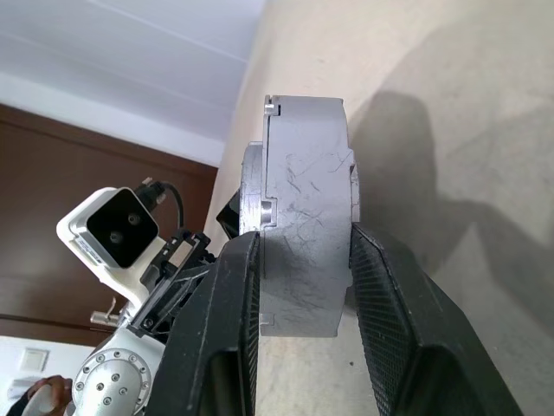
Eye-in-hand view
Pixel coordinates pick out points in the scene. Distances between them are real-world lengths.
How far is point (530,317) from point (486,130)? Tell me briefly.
Roughly 0.060 m in a straight line.
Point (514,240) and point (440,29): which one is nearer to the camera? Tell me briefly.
Point (514,240) is the nearer one.
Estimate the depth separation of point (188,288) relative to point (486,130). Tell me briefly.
0.095 m.
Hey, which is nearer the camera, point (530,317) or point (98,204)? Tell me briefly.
It's point (530,317).
